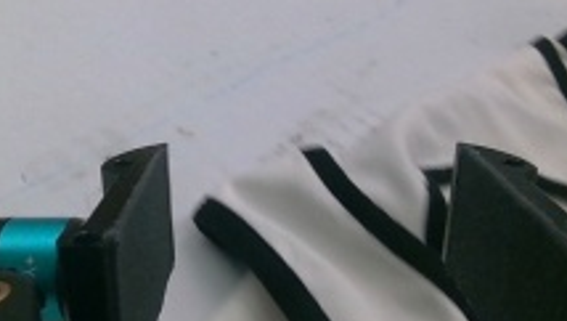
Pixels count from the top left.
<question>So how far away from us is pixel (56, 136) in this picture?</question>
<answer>Looks like 8.2 in.</answer>
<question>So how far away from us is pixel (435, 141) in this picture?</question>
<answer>Looks like 10.3 in.</answer>
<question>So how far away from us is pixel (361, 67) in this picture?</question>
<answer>Looks like 11.8 in.</answer>
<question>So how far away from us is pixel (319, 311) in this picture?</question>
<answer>Looks like 6.8 in.</answer>
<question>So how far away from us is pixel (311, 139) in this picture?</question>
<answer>Looks like 9.6 in.</answer>
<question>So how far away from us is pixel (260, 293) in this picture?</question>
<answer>Looks like 7.1 in.</answer>
